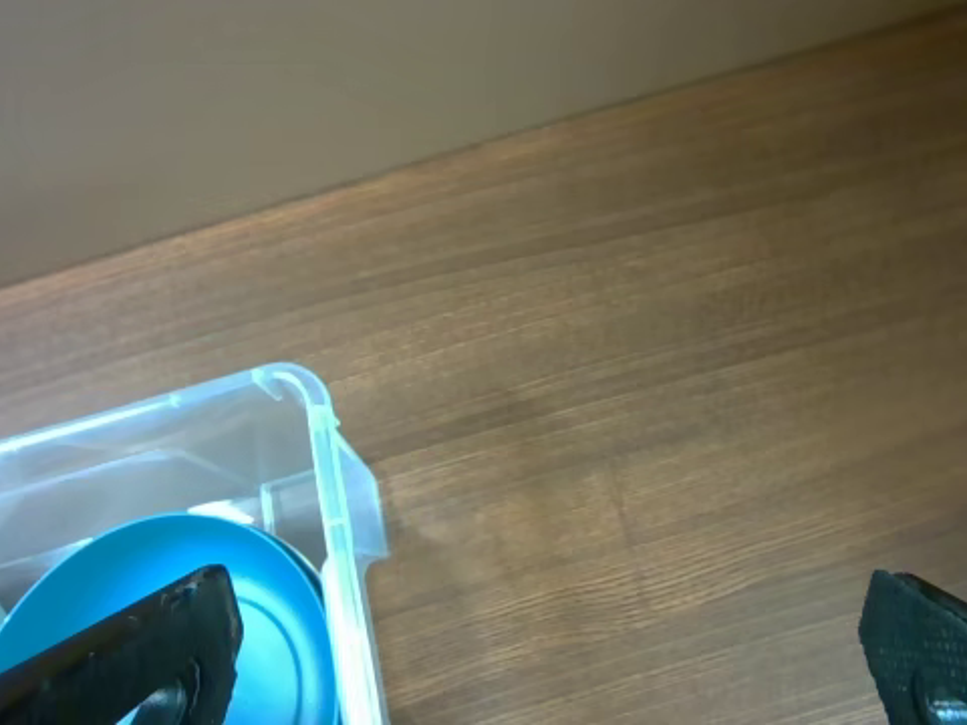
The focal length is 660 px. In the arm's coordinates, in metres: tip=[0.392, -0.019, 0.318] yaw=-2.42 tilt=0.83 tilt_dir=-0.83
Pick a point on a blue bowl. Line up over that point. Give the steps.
Blue bowl: pixel (154, 550)
Going straight down, the gripper lands at: (577, 625)
Error right in the picture ~ -0.242 m
Error up in the picture ~ 0.036 m
Picture right, in the arm's axes = (cos(yaw), sin(yaw)) = (cos(-2.42), sin(-2.42)) = (-0.751, -0.661)
Picture up, in the arm's axes = (-sin(yaw), cos(yaw)) = (0.661, -0.751)
Move = error right * picture right + error up * picture up = -0.242 * (-0.751, -0.661) + 0.036 * (0.661, -0.751) = (0.206, 0.133) m
Target = tip + move = (0.392, -0.019) + (0.206, 0.133) = (0.598, 0.114) m
Length of the move = sqrt(0.206**2 + 0.133**2) = 0.245 m
Lined up already (within 0.02 m)? 0.245 >= 0.02, so no
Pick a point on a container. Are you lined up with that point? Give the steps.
Container: pixel (230, 452)
Going straight down, the gripper lands at: (577, 625)
Error right in the picture ~ -0.198 m
Error up in the picture ~ 0.089 m
Picture right, in the arm's axes = (cos(yaw), sin(yaw)) = (cos(-2.42), sin(-2.42)) = (-0.751, -0.661)
Picture up, in the arm's axes = (-sin(yaw), cos(yaw)) = (0.661, -0.751)
Move = error right * picture right + error up * picture up = -0.198 * (-0.751, -0.661) + 0.089 * (0.661, -0.751) = (0.208, 0.064) m
Target = tip + move = (0.392, -0.019) + (0.208, 0.064) = (0.600, 0.045) m
Length of the move = sqrt(0.208**2 + 0.064**2) = 0.218 m
Lined up (within 0.02 m)? 0.218 >= 0.02, so no
